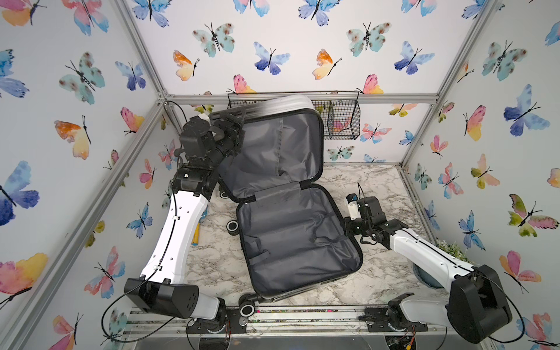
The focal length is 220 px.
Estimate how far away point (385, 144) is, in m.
1.162
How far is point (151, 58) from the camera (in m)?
0.841
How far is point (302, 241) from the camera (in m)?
0.936
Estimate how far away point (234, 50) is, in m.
0.825
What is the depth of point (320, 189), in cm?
98.6
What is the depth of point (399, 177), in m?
1.175
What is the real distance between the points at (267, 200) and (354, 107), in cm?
55.5
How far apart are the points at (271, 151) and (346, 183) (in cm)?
53.4
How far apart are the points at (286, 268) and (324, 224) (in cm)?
24.9
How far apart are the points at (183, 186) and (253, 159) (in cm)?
36.2
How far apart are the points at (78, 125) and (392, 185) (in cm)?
125.5
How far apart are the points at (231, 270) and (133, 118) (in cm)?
67.8
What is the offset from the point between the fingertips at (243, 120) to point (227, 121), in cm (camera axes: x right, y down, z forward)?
-2.4, 2.7, -8.4
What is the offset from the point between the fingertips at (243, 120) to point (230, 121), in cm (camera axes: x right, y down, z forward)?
-1.6, 2.7, -9.0
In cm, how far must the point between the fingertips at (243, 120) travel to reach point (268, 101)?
12.1
